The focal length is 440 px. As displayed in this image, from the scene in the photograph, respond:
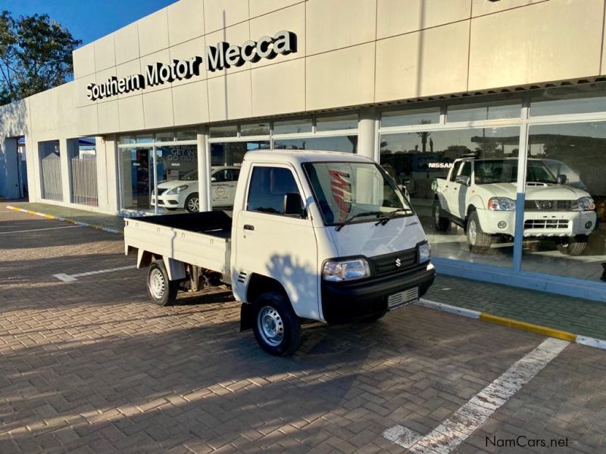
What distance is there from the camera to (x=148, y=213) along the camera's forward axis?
51.7 ft

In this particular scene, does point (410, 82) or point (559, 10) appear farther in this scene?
point (410, 82)

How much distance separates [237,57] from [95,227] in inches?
291

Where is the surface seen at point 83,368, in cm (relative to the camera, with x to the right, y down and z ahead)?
(-221, 142, 448)

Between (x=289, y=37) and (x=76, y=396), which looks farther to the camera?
(x=289, y=37)

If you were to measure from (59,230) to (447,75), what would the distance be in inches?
485

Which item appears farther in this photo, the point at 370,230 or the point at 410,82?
the point at 410,82

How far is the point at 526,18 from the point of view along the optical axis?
6.29 meters

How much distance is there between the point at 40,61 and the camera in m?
37.9

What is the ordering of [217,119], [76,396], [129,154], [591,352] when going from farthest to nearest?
[129,154], [217,119], [591,352], [76,396]

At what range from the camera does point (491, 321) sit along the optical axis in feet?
19.1

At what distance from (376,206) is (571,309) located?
11.5 feet

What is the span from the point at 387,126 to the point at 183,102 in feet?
21.6

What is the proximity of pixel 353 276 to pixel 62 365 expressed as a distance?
3.11 m

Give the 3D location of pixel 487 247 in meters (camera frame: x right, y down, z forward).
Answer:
(3.34, 0.36, 8.05)

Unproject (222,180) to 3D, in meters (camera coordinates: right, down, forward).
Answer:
(-2.34, -1.35, 12.91)

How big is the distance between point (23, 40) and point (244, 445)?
42.5 meters

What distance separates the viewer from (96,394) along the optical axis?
3961 millimetres

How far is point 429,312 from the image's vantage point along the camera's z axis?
245 inches

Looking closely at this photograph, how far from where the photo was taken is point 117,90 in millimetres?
15461

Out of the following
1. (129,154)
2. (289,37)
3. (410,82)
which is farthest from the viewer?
(129,154)

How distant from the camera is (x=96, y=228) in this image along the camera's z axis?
46.2 feet

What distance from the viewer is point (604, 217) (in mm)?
6914
